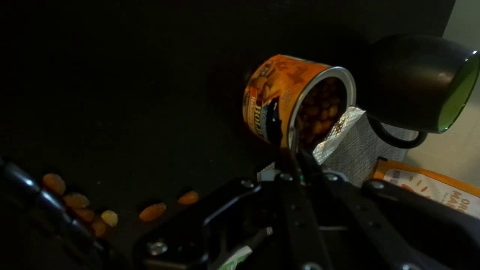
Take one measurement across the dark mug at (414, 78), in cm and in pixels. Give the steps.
Real size: about 13.5 cm
Opposite edges: (389, 144), (431, 36)
Size in the image = sqrt((431 - 389)^2 + (144 - 36)^2) = 116 px
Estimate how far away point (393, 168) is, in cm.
47.9
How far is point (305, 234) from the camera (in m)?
0.083
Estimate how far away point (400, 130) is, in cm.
51.3
